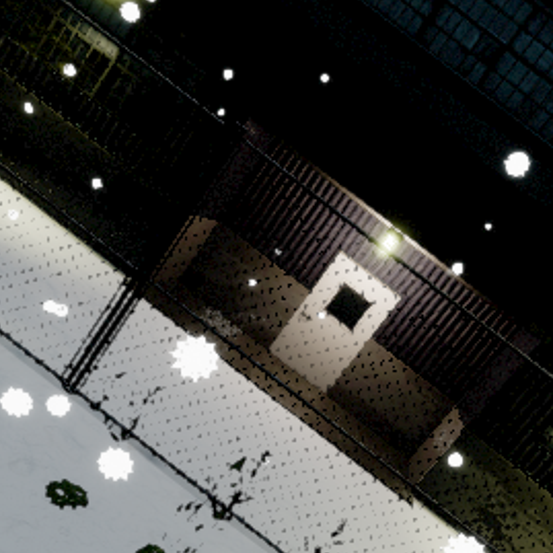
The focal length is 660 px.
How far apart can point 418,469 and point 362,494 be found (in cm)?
253

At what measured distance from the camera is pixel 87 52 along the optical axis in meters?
12.1

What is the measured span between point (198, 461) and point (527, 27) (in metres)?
8.31

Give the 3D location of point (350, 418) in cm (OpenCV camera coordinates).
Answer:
(150, 293, 1289)

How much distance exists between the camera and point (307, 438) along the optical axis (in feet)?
33.4

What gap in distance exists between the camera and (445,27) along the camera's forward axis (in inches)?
433

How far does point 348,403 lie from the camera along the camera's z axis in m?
13.2

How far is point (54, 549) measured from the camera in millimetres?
4435

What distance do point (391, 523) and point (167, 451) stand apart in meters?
4.08

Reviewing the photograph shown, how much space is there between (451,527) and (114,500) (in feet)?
24.4

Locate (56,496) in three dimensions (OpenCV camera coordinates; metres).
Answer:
(-1.69, 1.72, 4.91)

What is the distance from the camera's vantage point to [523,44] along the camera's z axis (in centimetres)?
1078

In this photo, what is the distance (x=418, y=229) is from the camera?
10.9 meters

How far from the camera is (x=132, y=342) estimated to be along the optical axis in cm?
915

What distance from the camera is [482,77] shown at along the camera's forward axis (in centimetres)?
1090

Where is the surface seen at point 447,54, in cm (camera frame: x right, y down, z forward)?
(270, -333, 1100)
